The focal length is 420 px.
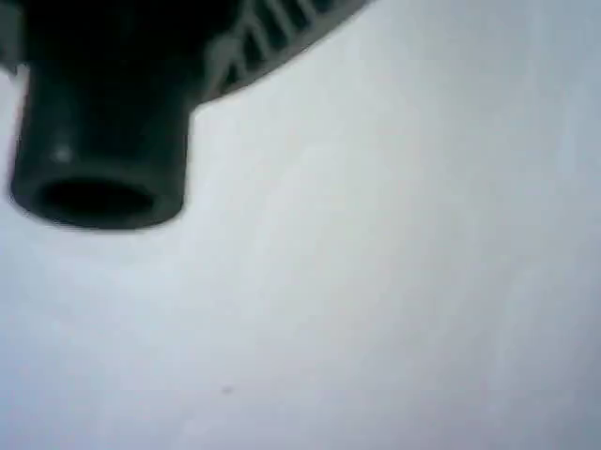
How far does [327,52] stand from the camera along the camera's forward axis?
22.5 centimetres

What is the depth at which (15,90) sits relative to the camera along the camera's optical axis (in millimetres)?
222

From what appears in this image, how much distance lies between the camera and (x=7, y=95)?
222 mm

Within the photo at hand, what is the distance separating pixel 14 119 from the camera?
0.740ft

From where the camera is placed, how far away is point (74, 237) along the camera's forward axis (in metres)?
0.24

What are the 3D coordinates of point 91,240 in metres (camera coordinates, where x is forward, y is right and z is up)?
(0.242, -0.124, -0.009)

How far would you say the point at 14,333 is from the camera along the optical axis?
9.86 inches

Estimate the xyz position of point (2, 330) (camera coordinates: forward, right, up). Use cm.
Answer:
(25.0, -18.2, -6.2)

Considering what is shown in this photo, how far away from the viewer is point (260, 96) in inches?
8.98

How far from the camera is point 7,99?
0.22 meters

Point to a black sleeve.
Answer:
[99, 140]
